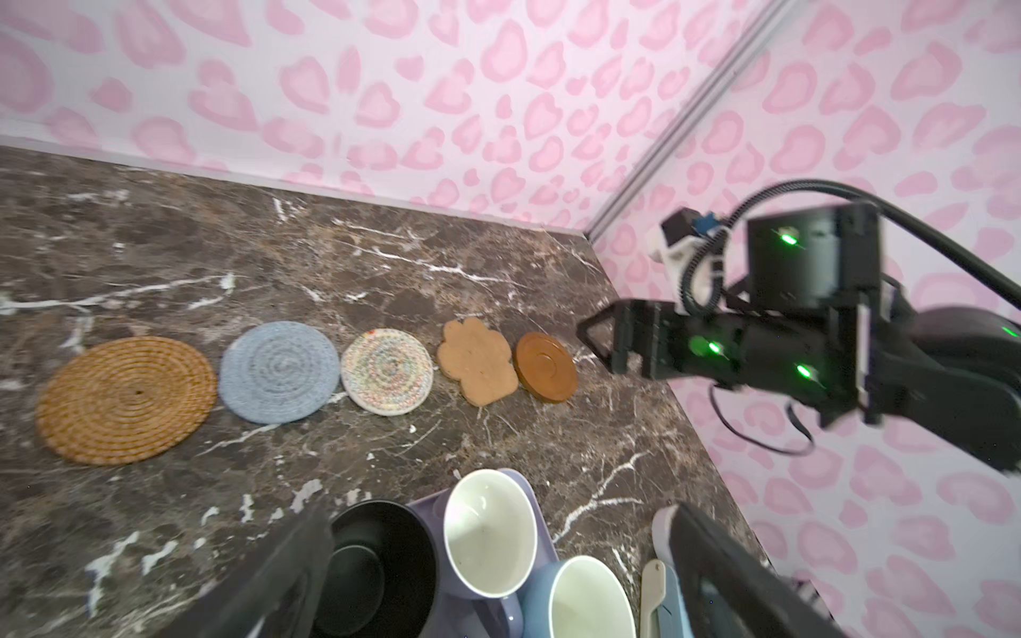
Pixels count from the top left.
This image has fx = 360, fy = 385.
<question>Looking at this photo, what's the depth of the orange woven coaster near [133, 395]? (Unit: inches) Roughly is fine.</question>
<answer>Looks like 12 in.</answer>
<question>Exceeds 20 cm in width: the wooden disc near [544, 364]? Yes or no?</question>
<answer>no</answer>
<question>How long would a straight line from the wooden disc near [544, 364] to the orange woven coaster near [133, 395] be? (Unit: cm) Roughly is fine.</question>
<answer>That's roughly 45 cm.</answer>
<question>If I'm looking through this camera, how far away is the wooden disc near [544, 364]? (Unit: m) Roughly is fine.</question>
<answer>It's about 0.54 m away.</answer>
